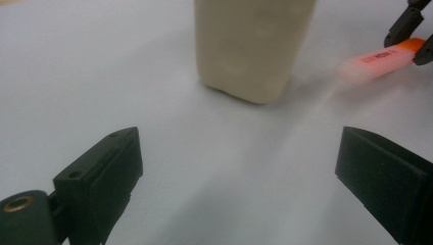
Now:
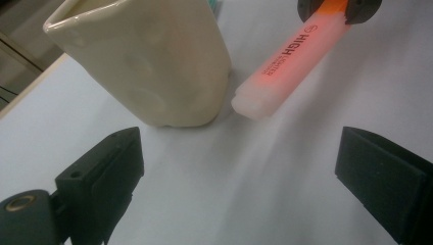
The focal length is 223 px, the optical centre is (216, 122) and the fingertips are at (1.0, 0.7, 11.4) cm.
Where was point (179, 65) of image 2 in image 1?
[290, 40]
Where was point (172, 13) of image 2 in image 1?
out of view
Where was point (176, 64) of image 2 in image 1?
[289, 38]
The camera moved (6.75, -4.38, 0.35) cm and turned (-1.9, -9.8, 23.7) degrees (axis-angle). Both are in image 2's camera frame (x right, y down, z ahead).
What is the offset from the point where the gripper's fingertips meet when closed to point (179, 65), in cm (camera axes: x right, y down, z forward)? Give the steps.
Match in image 1: (290, 40)
Lens distortion: small
With the camera's turn undone = (290, 40) rotated by (1.9, 9.8, -23.7) degrees = (290, -6)
Shift in x = 290 - 179 = 111 px
Pixels from centre = 290 - 216 = 74 px
Depth = (focal length × move right - pixels from centre × move ahead) / shift = (223 × 6.75 - 74 × 0.35) / 111 = (1505.25 - 25.9) / 111 = 1479.35 / 111 = 13.3 cm
Right of the camera = (x - centre x) × depth / focal length = (179 - 216) × 13.3 / 223 = -2.2 cm
Down from the camera = (y - centre y) × depth / focal length = (65 - 122) × 13.3 / 223 = -3.4 cm
Offset = (right, down, depth) - fingertips = (-2.2, -3.4, 13.3) - (1.0, 0.7, 11.4) = (-3.2, -4.1, 1.9) cm
Between the fingers? no
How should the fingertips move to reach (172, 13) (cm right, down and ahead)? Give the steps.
Match in image 1: out of view, so can't triangulate
Estimated depth ≈ 12.0 cm
Right of the camera = (x - centre x) × depth / focal length = (172 - 216) × 12.0 / 223 = -2.4 cm
Down from the camera = (y - centre y) × depth / focal length = (13 - 122) × 12.0 / 223 = -5.9 cm
Offset = (right, down, depth) - fingertips = (-2.4, -5.9, 12.0) - (1.0, 0.7, 11.4) = (-3.4, -6.6, 0.6) cm
Between the fingers? no
